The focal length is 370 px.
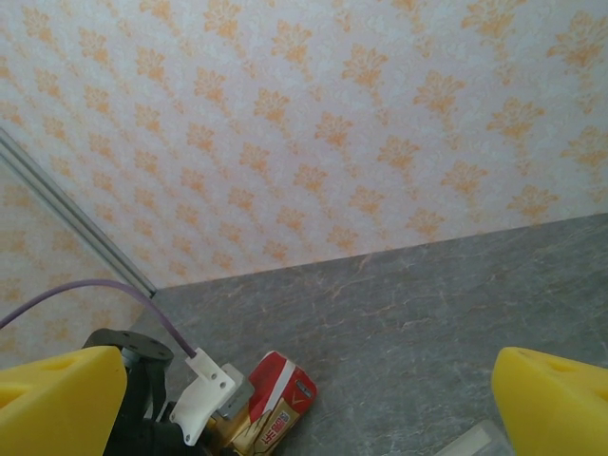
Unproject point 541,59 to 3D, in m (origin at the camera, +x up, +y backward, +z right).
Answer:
(0.175, -0.389, 0.248)

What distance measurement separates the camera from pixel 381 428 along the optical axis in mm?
392

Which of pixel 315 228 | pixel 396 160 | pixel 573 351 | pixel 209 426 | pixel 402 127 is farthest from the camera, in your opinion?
pixel 315 228

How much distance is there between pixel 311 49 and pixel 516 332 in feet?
1.329

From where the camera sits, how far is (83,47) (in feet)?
1.812

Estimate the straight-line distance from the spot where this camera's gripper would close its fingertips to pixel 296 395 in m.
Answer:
0.362

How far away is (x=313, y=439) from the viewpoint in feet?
1.375

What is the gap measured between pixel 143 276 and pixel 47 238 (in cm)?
22.5

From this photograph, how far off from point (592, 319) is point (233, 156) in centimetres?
51.2

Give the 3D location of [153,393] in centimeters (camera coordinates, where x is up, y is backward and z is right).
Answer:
(-14.4, -31.5, -13.2)

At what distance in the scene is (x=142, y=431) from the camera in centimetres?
32.4

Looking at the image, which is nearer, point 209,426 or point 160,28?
point 209,426

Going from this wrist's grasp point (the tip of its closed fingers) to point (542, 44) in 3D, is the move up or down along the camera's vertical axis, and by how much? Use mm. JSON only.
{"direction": "up", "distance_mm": 222}

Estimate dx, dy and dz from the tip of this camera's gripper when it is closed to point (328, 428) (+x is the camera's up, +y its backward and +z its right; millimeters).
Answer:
(-197, -326, 23)

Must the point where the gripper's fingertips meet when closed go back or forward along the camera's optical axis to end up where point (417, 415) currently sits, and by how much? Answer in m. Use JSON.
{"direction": "forward", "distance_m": 0.291}

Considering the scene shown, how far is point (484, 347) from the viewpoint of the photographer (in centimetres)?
40.7

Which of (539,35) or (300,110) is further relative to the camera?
(300,110)

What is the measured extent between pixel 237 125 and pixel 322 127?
0.134 m

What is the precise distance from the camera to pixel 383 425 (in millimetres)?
394

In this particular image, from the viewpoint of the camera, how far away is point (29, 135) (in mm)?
716

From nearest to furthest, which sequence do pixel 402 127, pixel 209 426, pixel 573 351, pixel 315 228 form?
pixel 573 351
pixel 209 426
pixel 402 127
pixel 315 228

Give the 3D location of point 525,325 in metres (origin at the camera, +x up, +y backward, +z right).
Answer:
(-0.110, -0.404, 0.239)

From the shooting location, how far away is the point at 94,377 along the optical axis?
0.082 meters

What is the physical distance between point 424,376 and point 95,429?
39.7 centimetres

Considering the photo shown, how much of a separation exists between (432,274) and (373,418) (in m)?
0.215

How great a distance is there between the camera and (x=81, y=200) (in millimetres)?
805

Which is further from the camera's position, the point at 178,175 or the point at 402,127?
the point at 178,175
